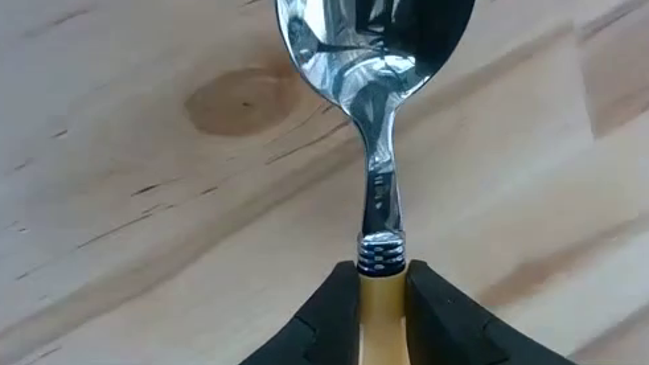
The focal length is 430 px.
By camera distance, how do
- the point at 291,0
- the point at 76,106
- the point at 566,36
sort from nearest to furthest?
the point at 291,0
the point at 76,106
the point at 566,36

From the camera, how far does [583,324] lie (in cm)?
17.3

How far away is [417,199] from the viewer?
0.138 metres

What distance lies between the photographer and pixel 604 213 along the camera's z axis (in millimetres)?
159

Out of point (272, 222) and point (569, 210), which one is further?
point (569, 210)

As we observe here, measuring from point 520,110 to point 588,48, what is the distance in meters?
0.031

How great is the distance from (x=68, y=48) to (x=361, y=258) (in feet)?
0.276

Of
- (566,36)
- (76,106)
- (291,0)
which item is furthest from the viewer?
(566,36)

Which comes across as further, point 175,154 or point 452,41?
point 175,154

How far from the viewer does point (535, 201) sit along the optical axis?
150 mm

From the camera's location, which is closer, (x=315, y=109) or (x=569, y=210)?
(x=315, y=109)

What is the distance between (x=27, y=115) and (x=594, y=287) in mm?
203

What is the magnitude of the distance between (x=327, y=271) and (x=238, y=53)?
7.0 cm

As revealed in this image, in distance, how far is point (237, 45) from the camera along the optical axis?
0.113 meters

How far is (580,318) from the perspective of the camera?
17.2 cm

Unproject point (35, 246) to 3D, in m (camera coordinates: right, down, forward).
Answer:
(-0.075, 0.017, 0.114)

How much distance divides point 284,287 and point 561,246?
0.107m

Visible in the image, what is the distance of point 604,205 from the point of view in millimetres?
158

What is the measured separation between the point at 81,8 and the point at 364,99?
69mm

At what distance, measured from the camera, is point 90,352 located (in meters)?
0.125

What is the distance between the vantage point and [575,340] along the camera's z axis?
17.5 centimetres

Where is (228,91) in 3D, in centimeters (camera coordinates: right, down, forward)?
(-2.5, -2.4, 11.5)

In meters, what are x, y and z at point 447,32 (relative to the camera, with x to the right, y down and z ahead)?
(0.025, -0.031, 0.088)
